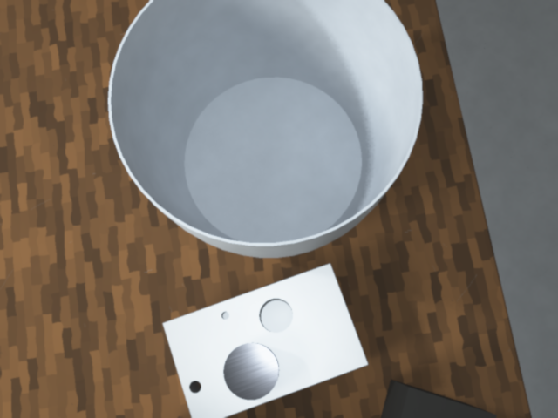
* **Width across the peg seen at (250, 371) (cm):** 4
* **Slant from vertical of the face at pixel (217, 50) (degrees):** 10
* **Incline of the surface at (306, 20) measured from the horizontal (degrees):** 84
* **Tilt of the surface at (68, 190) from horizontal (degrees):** 0
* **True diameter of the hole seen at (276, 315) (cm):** 3
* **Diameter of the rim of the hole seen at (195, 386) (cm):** 1
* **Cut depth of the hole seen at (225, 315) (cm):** 1
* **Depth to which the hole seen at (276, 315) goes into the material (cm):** 3
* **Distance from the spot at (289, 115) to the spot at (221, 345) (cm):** 22
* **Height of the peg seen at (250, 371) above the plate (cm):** 2
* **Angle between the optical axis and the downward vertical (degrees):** 12
